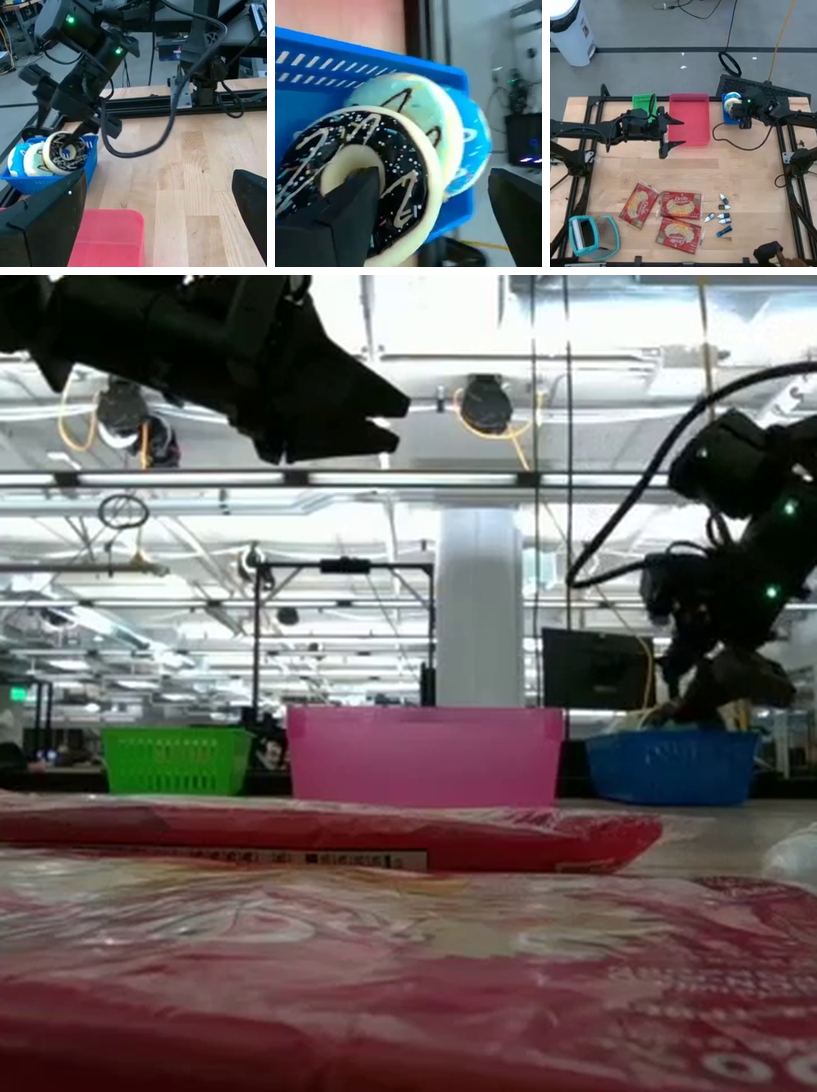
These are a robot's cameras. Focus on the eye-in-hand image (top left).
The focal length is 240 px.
Query: how far forward along the tool axis is the dark donut at (65, 151) relative to the finger tips
Answer in m.
Result: 0.296 m
Query: right shift needed to reach the dark donut at (65, 151)? (Y/N)
Result: N
